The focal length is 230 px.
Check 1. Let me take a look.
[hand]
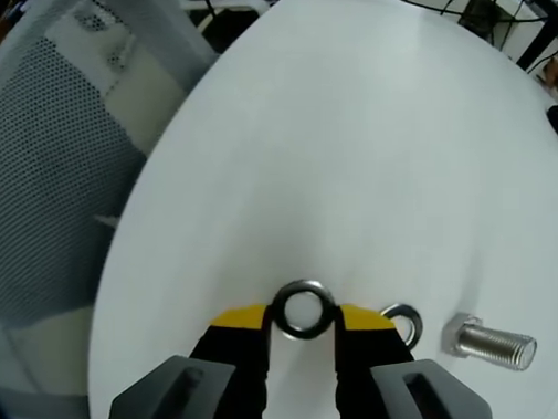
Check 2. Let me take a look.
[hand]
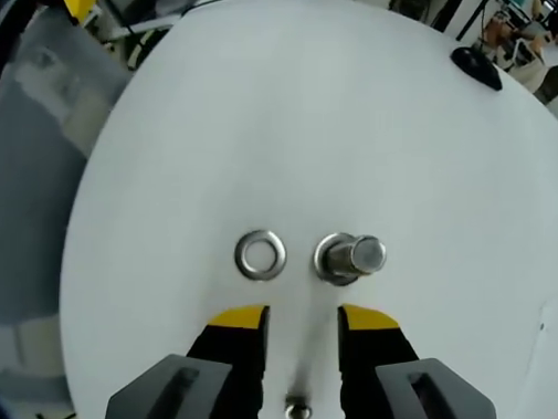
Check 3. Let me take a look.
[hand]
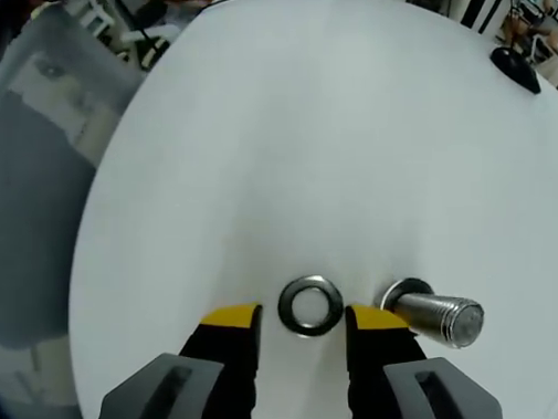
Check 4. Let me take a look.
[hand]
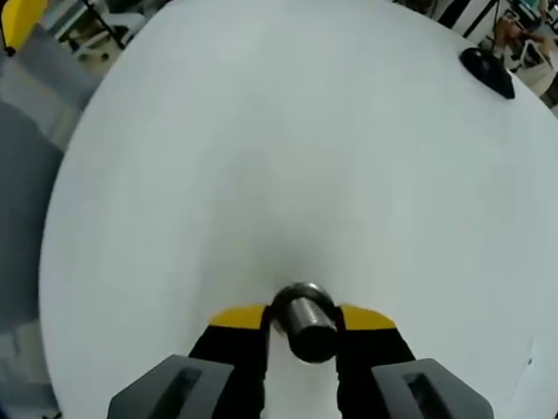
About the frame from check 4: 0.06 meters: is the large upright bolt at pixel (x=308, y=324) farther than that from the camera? yes
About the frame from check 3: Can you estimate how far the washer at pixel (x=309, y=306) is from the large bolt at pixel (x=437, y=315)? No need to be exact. around 0.07 meters
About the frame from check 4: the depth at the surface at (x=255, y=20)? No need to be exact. around 0.19 meters
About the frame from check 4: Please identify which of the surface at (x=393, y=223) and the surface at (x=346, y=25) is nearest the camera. the surface at (x=393, y=223)
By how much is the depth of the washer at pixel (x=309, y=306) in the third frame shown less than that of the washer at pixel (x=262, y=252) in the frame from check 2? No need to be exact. 0.04 meters
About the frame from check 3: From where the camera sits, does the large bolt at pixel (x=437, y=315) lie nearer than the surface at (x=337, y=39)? yes
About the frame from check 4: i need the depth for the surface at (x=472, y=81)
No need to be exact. around 0.18 meters
